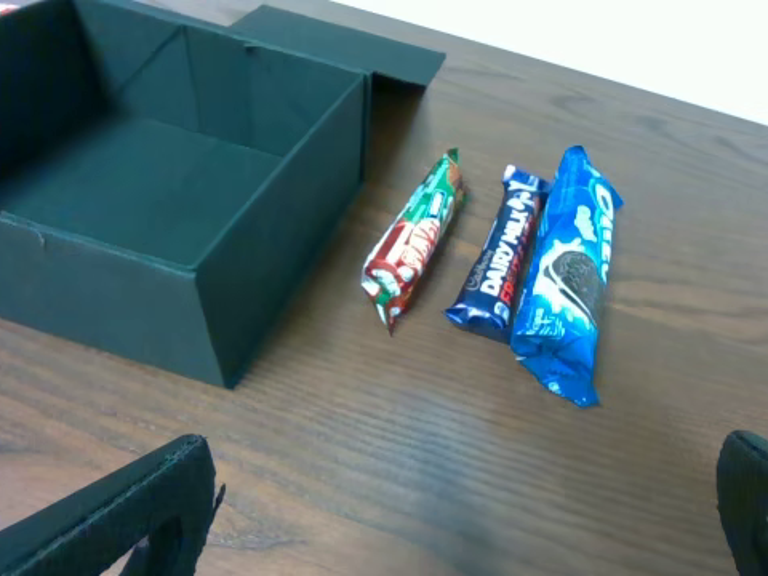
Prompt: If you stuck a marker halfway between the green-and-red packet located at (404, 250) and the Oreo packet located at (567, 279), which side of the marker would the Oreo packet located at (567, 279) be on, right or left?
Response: right

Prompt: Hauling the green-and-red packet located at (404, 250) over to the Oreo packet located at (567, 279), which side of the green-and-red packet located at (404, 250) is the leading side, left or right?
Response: right

